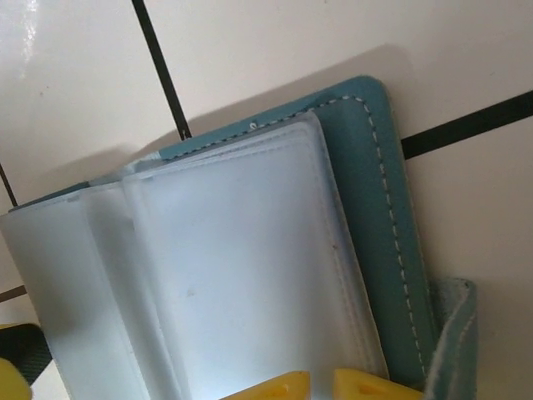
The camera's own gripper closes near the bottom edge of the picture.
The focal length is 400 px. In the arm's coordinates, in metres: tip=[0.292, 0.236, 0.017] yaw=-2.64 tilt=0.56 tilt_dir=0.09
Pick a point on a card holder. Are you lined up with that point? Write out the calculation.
Card holder: pixel (381, 200)
Going straight down, the gripper lands at: (324, 389)
Gap right in the picture ≈ 0.013 m
Gap up in the picture ≈ 0.045 m
Picture right, in the arm's axes = (cos(yaw), sin(yaw)) = (cos(-2.64), sin(-2.64)) = (-0.877, -0.481)
Picture up, in the arm's axes = (-sin(yaw), cos(yaw)) = (0.481, -0.877)
Move = gap right * picture right + gap up * picture up = 0.013 * (-0.877, -0.481) + 0.045 * (0.481, -0.877) = (0.010, -0.046) m
New position = tip + move = (0.292, 0.236) + (0.010, -0.046) = (0.302, 0.190) m
Distance to move = sqrt(0.010^2 + (-0.046)^2) = 0.047 m
Lined up (within 0.02 m)? 0.047 >= 0.02, so no
